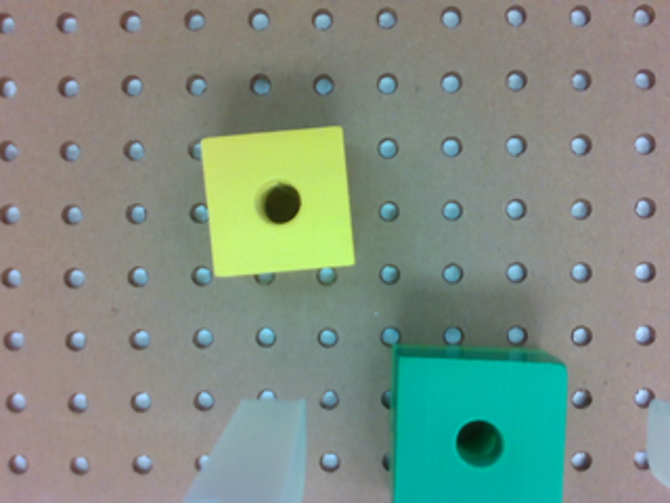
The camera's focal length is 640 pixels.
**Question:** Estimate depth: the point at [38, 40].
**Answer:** The depth is 10.1 in.

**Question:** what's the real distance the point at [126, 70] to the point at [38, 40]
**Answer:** Looks like 1.4 in.

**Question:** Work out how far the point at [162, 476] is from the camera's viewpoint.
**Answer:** It's roughly 10.3 in from the lens.

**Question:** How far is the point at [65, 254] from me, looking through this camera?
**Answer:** Roughly 10.2 in.

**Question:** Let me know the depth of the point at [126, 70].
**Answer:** Close to 10.1 in.

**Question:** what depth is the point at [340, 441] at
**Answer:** That's 10.2 in.

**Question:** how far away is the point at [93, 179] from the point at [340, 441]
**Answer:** Somewhere around 5.7 in.

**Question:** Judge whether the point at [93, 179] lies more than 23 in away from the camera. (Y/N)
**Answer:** N.

